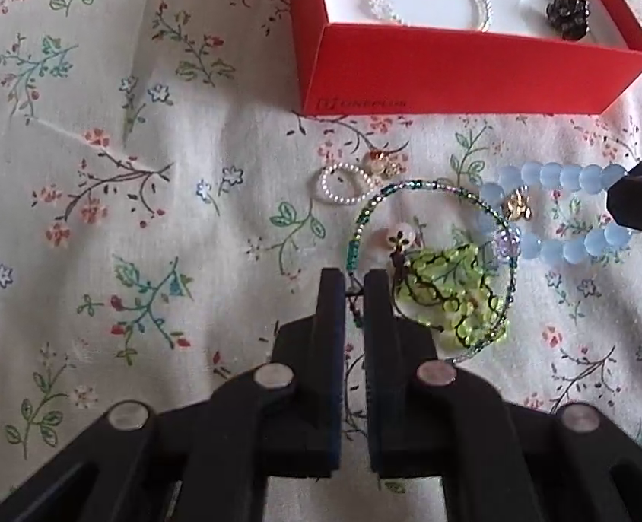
Input: distance from point (610, 321) to point (224, 119)?
Options: 42.2 centimetres | 20.2 centimetres
Output: 20.2 centimetres
Input: Give me the depth of point (327, 264).
Options: 31.6 centimetres | 18.5 centimetres
Output: 18.5 centimetres
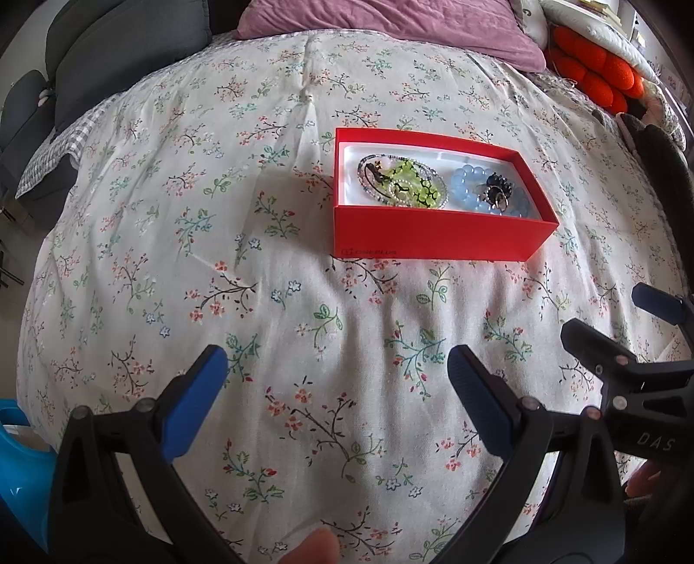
Input: distance from point (204, 288) to point (326, 404)?
Options: 8.7 centimetres | 12.4 centimetres | 6.2 centimetres
Output: 12.4 centimetres
Input: Give me the depth of point (516, 366).
Options: 8.7 centimetres | 29.4 centimetres | 16.0 centimetres
Output: 16.0 centimetres
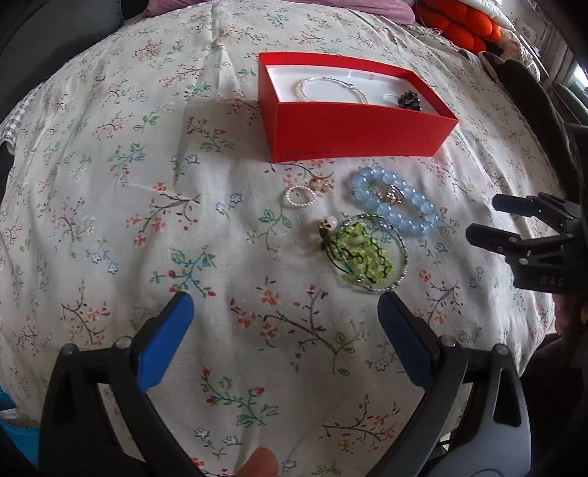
Input: distance from point (246, 357) to point (465, 318)?
Options: 52.0 centimetres | 29.5 centimetres | 16.7 centimetres
Output: 16.7 centimetres
Input: Give me the depth of point (367, 243).
Options: 33.6 centimetres | 15.8 centimetres | 7.4 centimetres
Output: 15.8 centimetres
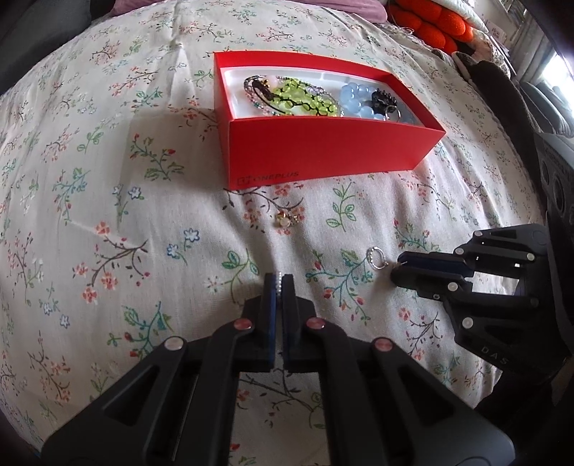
Input: distance from point (234, 148) to point (317, 339)?
Options: 3.1 centimetres | 5.4 centimetres | 9.5 centimetres
Output: 9.5 centimetres
Input: Give me the depth of point (229, 160).
Options: 11.3 centimetres | 1.5 centimetres | 5.8 centimetres | 3.0 centimetres
Output: 11.3 centimetres
